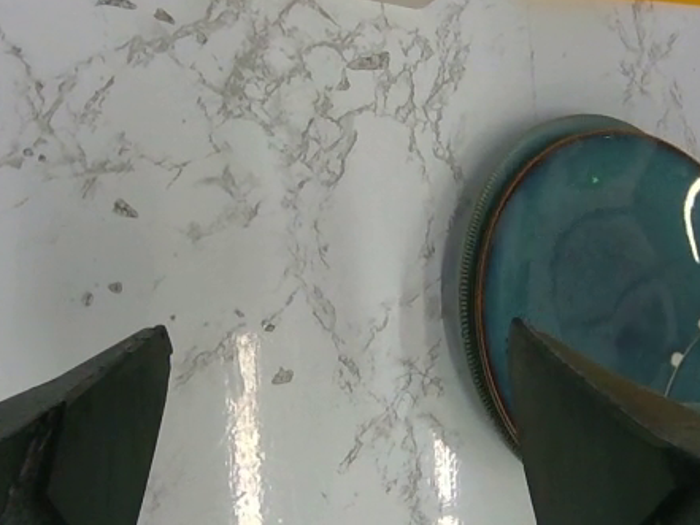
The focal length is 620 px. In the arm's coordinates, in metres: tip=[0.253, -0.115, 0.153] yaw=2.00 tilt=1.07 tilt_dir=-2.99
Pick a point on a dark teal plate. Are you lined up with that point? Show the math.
Dark teal plate: at (607, 238)
Going straight down, the gripper lands at: (197, 341)
Error right in the image ~ 0.241 m
Error up in the image ~ 0.060 m
Image right, in the arm's axes = (cos(yaw), sin(yaw)) = (cos(2.00), sin(2.00)) = (-0.416, 0.909)
Image up, in the arm's axes = (-sin(yaw), cos(yaw)) = (-0.909, -0.416)
Move = error right * image right + error up * image up = 0.241 * (-0.416, 0.909) + 0.060 * (-0.909, -0.416) = (-0.155, 0.194) m
Goal = tip + move = (0.253, -0.115) + (-0.155, 0.194) = (0.098, 0.079) m
Distance to move = sqrt((-0.155)**2 + 0.194**2) = 0.248 m
Lined up (within 0.02 m)? 0.248 >= 0.02, so no
